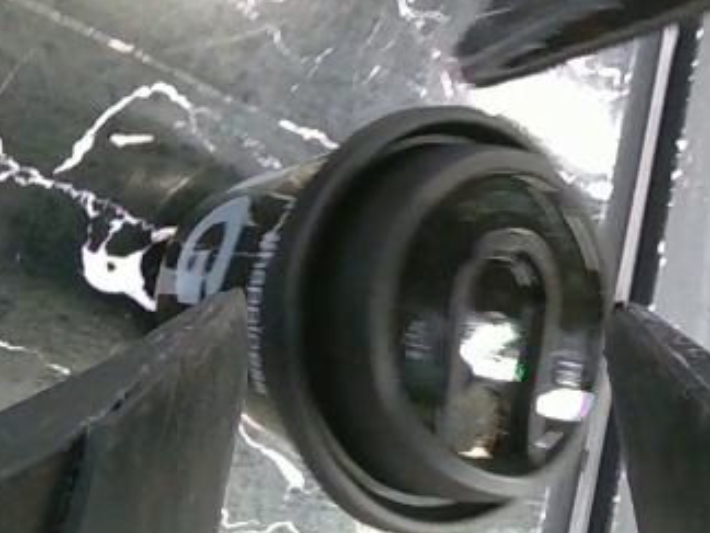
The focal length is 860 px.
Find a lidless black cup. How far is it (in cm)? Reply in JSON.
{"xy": [419, 270], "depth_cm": 15.9}
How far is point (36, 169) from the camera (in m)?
0.213
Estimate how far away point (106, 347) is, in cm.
22.5
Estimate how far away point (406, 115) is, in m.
0.171
